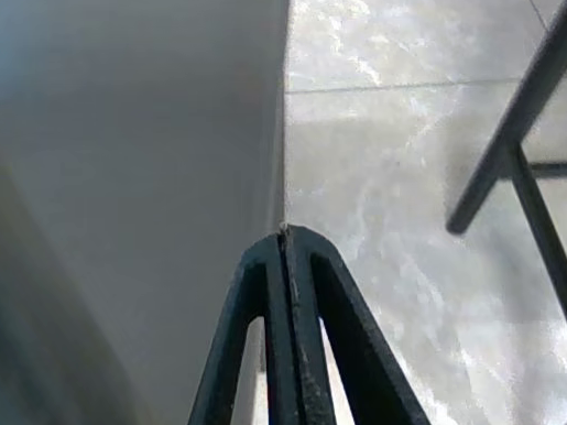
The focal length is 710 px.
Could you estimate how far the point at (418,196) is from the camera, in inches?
41.9 in
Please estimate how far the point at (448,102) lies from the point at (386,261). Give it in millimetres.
345 mm
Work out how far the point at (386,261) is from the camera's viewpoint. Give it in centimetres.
98.3 cm
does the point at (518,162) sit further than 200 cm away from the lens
no
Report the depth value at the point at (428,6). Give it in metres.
1.374 m
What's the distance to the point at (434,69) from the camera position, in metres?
1.250 m
